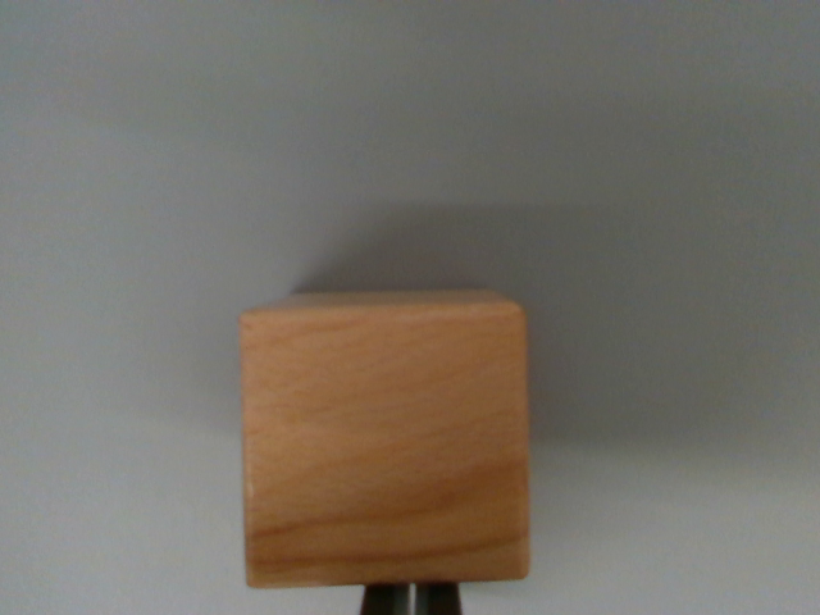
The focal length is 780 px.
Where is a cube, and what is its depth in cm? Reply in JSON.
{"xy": [386, 451], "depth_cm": 11.4}
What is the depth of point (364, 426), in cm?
11.4
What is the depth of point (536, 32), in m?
0.15
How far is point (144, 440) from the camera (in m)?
0.16
